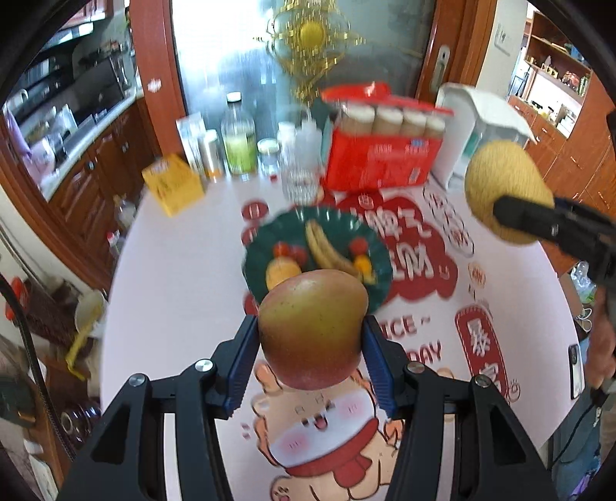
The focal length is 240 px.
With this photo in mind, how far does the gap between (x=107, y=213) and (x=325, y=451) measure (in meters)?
1.573

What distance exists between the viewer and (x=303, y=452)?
0.241m

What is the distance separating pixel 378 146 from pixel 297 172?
172 mm

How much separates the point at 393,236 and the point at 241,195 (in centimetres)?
32.9

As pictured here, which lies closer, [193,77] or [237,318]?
[237,318]

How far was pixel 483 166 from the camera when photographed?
102 mm

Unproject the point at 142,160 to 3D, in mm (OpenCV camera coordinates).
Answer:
(-1318, -813, 1439)

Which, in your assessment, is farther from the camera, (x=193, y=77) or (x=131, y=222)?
(x=131, y=222)

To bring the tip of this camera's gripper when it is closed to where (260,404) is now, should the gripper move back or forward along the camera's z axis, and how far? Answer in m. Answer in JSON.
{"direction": "forward", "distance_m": 0.146}

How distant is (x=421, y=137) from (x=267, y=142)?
13.69 inches

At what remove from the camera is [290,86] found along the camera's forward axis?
0.449 meters

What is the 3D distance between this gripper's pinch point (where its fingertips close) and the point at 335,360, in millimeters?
34

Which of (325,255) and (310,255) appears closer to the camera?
(325,255)

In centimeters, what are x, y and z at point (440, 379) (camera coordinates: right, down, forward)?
(4.7, 4.2, 6.6)

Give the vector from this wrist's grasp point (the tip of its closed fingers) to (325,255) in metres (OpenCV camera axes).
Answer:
(0.028, -0.043, 0.230)

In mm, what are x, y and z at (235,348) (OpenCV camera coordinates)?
(-29, 36, 89)

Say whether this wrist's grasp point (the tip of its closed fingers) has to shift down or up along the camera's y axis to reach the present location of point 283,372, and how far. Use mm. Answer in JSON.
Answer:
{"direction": "down", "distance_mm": 19}

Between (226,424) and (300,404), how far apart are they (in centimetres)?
10.9

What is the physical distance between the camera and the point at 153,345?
0.304 m

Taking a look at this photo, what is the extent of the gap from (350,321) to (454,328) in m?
0.353

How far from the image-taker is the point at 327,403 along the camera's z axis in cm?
28.2

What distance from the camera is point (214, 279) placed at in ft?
1.237

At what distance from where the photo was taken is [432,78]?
0.421 metres

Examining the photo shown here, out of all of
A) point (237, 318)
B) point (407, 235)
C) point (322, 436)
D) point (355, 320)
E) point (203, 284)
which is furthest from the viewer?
point (407, 235)

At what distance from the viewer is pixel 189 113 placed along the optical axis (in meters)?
0.444

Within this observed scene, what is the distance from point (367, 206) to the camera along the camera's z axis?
488 millimetres

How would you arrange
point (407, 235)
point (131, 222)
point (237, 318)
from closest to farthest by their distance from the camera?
point (237, 318) → point (407, 235) → point (131, 222)
